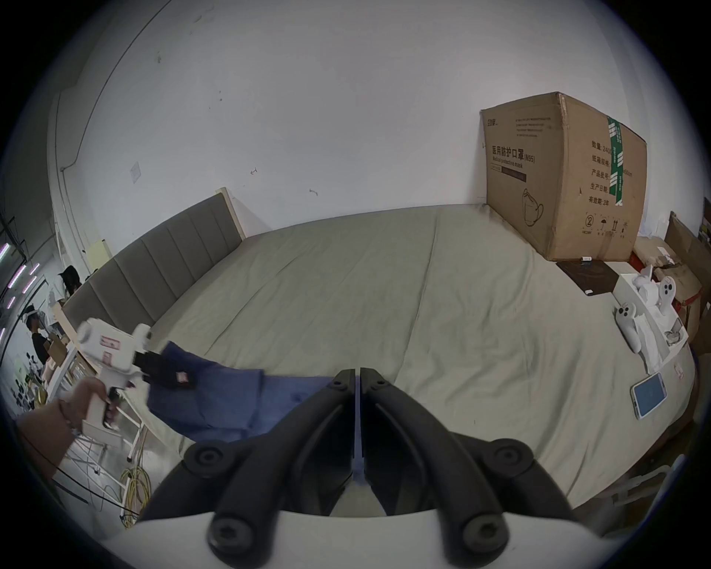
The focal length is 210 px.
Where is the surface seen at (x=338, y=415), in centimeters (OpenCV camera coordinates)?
(-0.7, 5.2, 7.4)

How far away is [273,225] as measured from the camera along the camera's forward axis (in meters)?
1.22

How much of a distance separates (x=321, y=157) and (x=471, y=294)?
95.6 centimetres

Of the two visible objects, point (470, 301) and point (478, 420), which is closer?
point (478, 420)

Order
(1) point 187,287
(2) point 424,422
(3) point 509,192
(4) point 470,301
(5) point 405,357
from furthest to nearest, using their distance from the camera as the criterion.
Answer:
(1) point 187,287, (3) point 509,192, (4) point 470,301, (5) point 405,357, (2) point 424,422

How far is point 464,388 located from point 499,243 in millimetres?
516

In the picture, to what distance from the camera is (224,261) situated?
996mm

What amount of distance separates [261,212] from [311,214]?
340 millimetres

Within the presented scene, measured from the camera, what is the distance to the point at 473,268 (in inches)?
19.64

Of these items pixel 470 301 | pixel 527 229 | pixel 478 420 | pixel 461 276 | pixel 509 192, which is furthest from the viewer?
pixel 509 192

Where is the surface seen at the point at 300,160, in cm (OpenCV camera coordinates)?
(-28.9, -66.1, 96.7)

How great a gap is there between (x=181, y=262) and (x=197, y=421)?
85.8 cm

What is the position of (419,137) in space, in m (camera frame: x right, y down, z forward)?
(0.304, -0.700, 0.815)

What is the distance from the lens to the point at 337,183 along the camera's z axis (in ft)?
3.35

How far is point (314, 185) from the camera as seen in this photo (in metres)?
1.04

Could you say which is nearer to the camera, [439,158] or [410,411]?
[410,411]

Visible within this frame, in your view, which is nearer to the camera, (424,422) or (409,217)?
(424,422)

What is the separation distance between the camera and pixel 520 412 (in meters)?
0.20

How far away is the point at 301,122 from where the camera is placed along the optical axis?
841 mm

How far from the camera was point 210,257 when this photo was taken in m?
0.99

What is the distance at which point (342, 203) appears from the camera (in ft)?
3.57

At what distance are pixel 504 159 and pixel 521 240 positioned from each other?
1.220ft

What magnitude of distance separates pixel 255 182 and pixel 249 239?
362 mm
